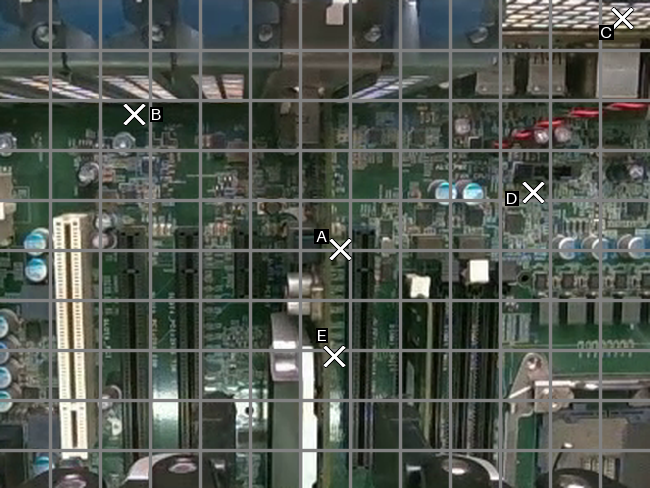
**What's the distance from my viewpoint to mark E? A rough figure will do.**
about 0.24m

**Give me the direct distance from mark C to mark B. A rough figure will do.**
about 0.16m

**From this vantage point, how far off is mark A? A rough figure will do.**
about 0.24m

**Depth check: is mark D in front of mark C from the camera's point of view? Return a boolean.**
false

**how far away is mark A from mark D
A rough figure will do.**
about 0.07m

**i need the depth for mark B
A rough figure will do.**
about 0.22m

